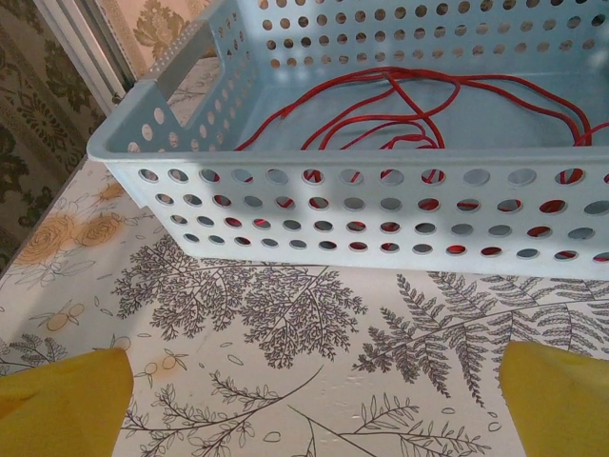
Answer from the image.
The fingertips will meet the basket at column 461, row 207 after a gripper-frame move of 62 mm right, 13 mm up and 74 mm forward.
